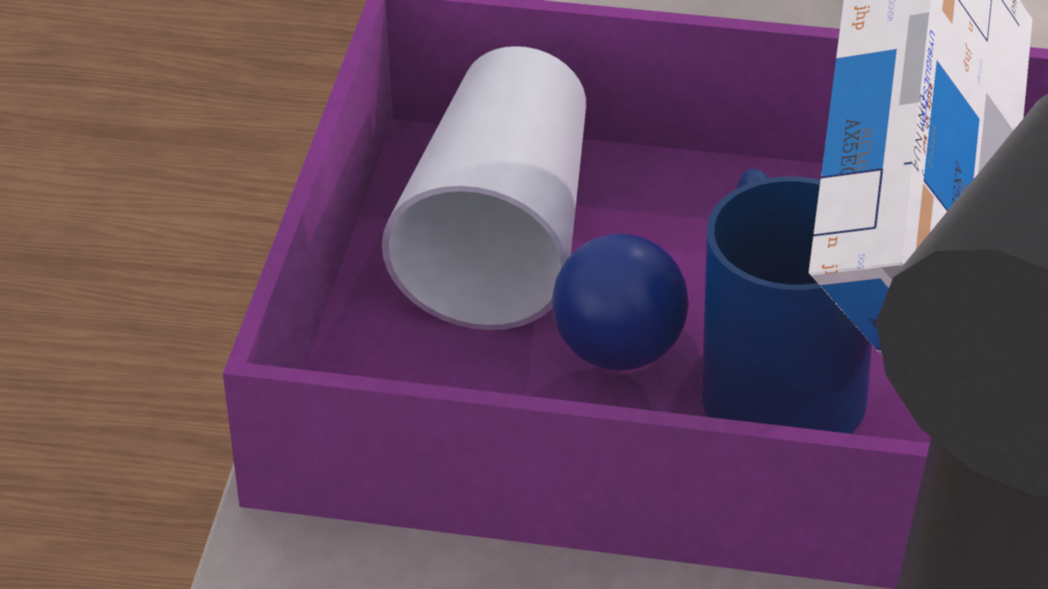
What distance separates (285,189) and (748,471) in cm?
171.1

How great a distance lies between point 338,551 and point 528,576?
0.254 feet

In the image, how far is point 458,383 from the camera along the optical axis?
1.22 meters

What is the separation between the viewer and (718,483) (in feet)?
3.66

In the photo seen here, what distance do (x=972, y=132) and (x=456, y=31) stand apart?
27.7 centimetres

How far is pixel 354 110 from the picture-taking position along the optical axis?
1272 millimetres

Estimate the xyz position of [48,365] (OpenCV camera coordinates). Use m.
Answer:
(-0.428, 0.064, 2.604)

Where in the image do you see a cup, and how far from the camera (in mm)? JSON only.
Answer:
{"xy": [507, 157], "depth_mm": 1214}

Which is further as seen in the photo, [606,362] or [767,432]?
[606,362]

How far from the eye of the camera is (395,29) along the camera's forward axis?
4.332 feet

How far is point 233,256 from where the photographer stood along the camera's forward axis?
2.71 meters

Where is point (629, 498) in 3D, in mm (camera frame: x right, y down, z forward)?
(41, 80, 1130)

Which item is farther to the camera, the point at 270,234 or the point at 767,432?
the point at 270,234

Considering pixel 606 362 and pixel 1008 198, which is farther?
pixel 606 362

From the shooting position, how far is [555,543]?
1.16 metres

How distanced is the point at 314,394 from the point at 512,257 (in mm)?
173

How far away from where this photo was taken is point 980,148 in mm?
1146

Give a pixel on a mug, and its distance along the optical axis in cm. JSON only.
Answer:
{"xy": [776, 325], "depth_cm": 114.0}

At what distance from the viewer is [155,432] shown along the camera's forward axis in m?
2.54
